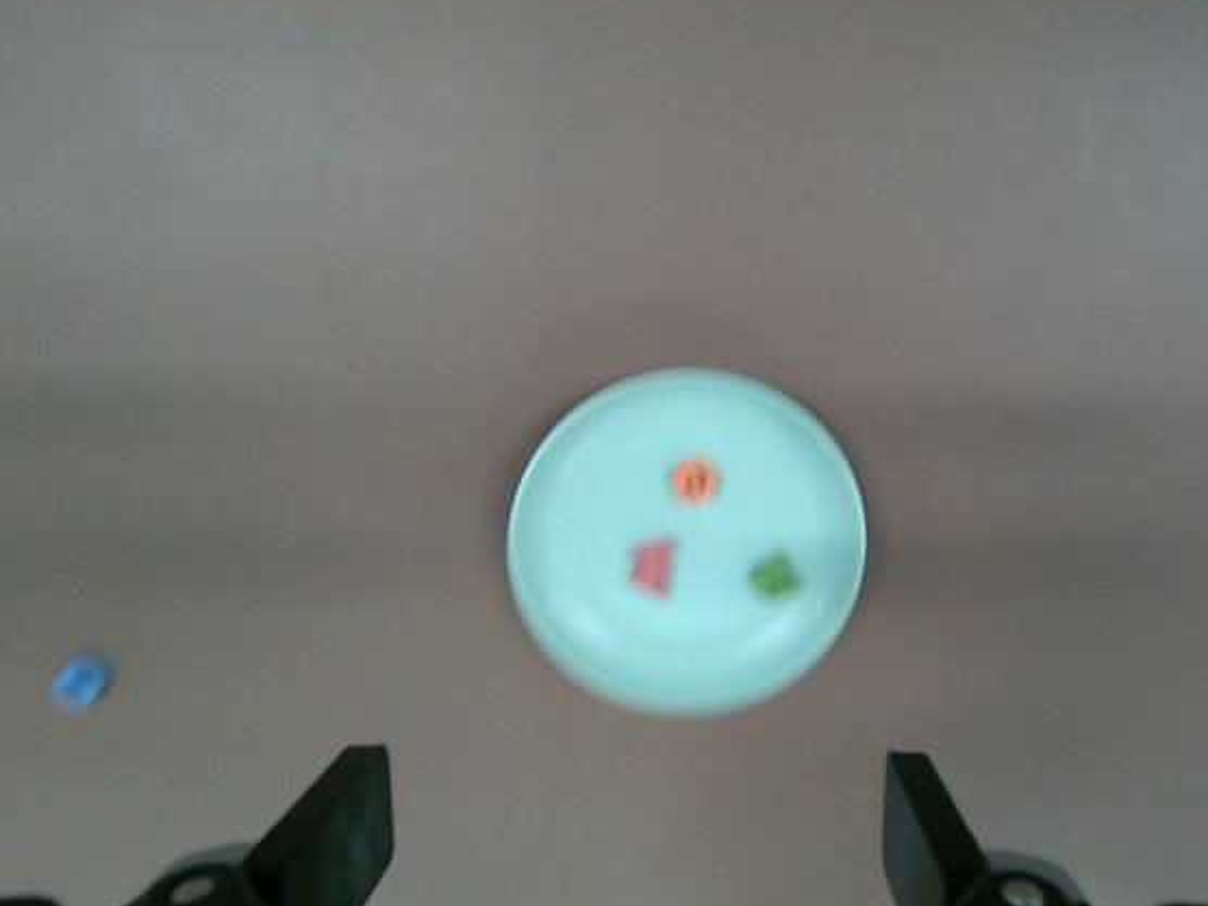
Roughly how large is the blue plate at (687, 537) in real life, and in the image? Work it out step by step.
Real size: about 19.9 cm
Opposite edges: (509, 542), (865, 542)
Size in the image = 865 - 509 = 356 px
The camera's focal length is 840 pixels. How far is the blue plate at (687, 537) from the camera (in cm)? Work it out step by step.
Depth = focal length * real size / size in the image = 840 * 19.9 / 356 = 47.0 cm
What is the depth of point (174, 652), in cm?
50.8
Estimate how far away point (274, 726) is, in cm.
52.1
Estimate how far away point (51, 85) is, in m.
0.43
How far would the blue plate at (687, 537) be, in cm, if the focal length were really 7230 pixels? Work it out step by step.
Depth = focal length * real size / size in the image = 7230 * 19.9 / 356 = 404.1 cm
